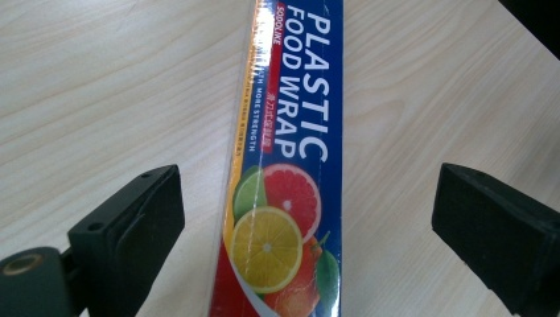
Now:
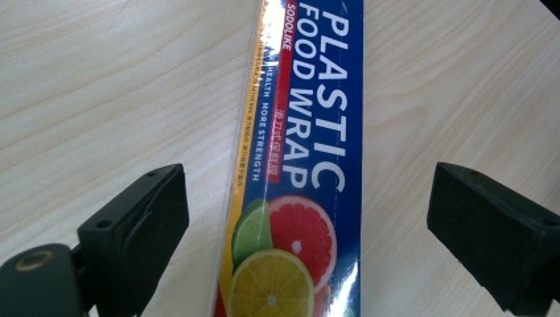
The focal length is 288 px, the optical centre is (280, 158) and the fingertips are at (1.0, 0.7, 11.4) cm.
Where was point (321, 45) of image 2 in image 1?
[306, 41]
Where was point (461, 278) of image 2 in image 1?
[436, 249]
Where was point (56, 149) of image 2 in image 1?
[72, 135]
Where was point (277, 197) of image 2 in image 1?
[270, 164]
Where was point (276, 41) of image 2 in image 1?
[268, 37]
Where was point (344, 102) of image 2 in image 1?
[326, 88]
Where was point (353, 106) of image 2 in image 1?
[334, 91]
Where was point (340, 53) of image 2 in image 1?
[322, 48]
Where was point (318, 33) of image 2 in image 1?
[304, 31]
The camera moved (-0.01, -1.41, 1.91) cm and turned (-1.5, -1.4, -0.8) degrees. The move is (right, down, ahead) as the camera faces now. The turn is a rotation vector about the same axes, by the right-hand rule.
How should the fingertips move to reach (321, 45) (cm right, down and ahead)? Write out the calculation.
In image 1: (306, 41)
Lens distortion: small
Without the rotation = (306, 41) rotated by (1.5, 1.4, 0.8) degrees = (315, 32)
Shift in y = 32 - 45 = -13 px
Pixels from centre = 32 - 158 = -126 px
Depth = (focal length × move down - pixels from centre × move ahead) / shift = (288 × (-1.41) - (-126) × 1.91) / (-13) = (-406.08 - (-240.66)) / (-13) = -165.42 / (-13) = 12.7 cm
Right of the camera = (x - centre x) × depth / focal length = (321 - 280) × 12.7 / 288 = 1.8 cm
Down from the camera = (y - centre y) × depth / focal length = (45 - 158) × 12.7 / 288 = -5.0 cm
From the fingertips = (right, down, depth) - fingertips = (1.8, -5.0, 12.7) - (1.0, 0.7, 11.4) = (0.8, -5.7, 1.3) cm
Between the fingers? no
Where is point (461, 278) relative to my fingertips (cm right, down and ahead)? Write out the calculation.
In image 1: (436, 249)
Lens distortion: small
Without the rotation = (436, 249) rotated by (1.5, 1.4, 0.8) degrees = (443, 244)
Shift in y = 244 - 278 = -34 px
Pixels from centre = 244 - 158 = 86 px
Depth = (focal length × move down - pixels from centre × move ahead) / shift = (288 × (-1.41) - 86 × 1.91) / (-34) = (-406.08 - 164.26) / (-34) = -570.34 / (-34) = 16.8 cm
Right of the camera = (x - centre x) × depth / focal length = (461 - 280) × 16.8 / 288 = 10.6 cm
Down from the camera = (y - centre y) × depth / focal length = (278 - 158) × 16.8 / 288 = 7.0 cm
From the fingertips = (right, down, depth) - fingertips = (10.6, 7.0, 16.8) - (1.0, 0.7, 11.4) = (9.6, 6.3, 5.4) cm
Between the fingers? no
